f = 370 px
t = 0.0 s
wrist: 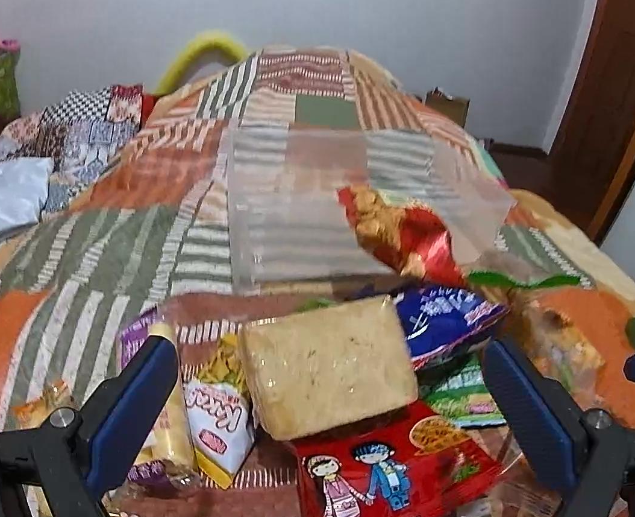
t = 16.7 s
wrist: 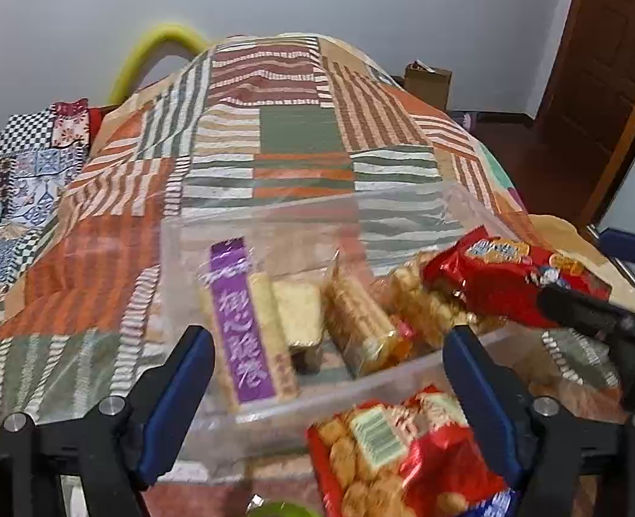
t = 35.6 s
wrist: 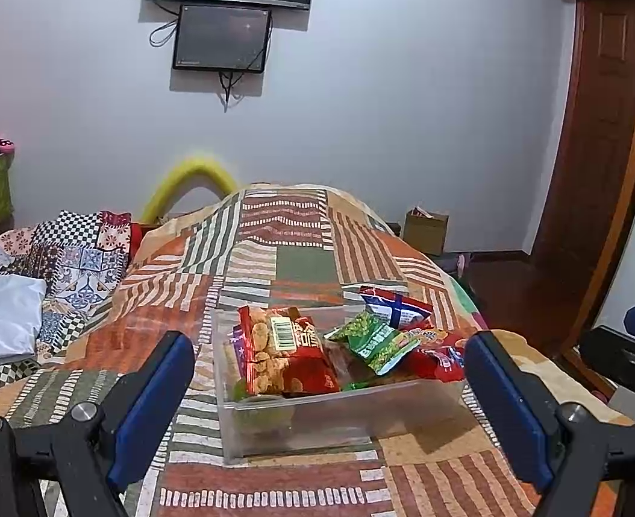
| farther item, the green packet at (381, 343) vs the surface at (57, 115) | The surface at (57, 115) |
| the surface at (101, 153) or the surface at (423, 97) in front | The surface at (101, 153) |
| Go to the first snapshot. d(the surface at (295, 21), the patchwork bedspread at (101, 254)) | 59 inches |
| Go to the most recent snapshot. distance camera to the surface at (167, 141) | 59 inches |
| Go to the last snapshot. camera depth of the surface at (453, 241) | 86 inches |
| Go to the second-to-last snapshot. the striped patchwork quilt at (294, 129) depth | 19 inches |
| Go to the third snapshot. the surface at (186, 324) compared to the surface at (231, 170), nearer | The surface at (186, 324) |
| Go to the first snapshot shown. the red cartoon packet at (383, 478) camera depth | 5 inches |
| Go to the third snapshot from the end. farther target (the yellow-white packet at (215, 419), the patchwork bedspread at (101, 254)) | The patchwork bedspread |
